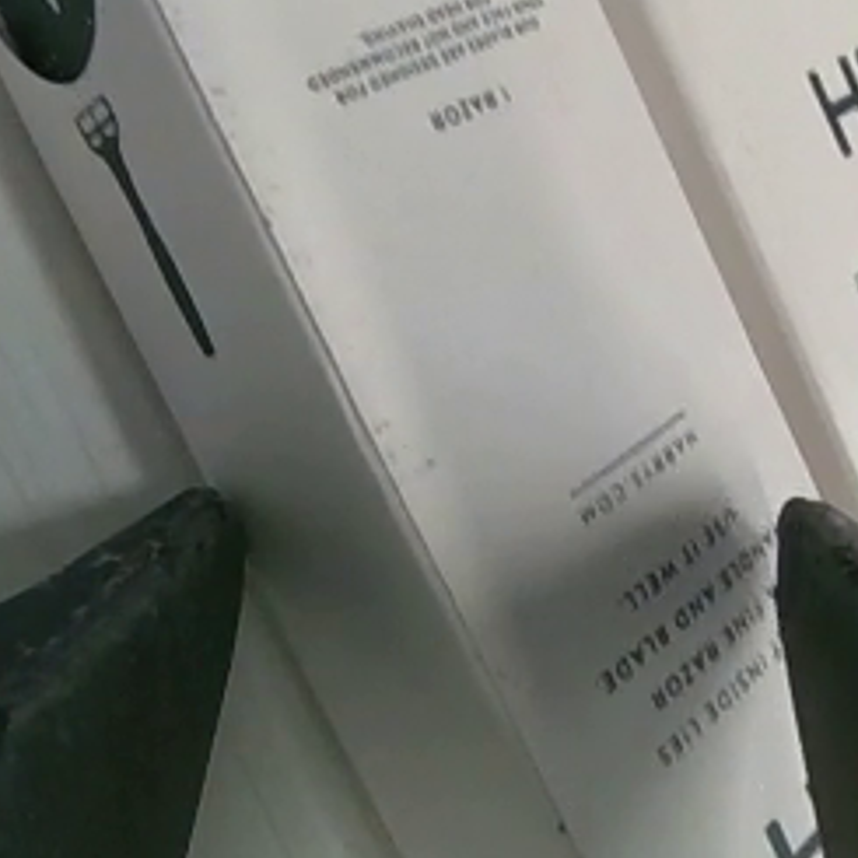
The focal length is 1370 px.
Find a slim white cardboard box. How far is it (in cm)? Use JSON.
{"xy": [351, 148], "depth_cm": 13.1}
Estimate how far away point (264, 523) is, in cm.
14.5
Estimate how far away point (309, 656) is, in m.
0.150
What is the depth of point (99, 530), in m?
0.143
